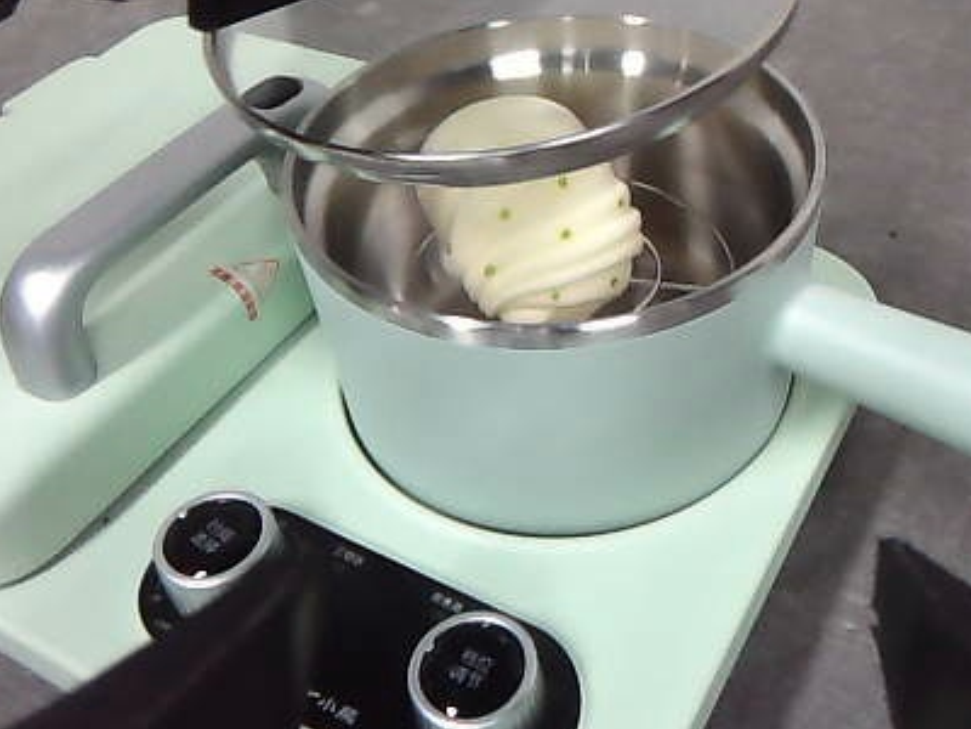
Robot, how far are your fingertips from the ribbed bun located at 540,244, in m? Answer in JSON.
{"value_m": 0.203}
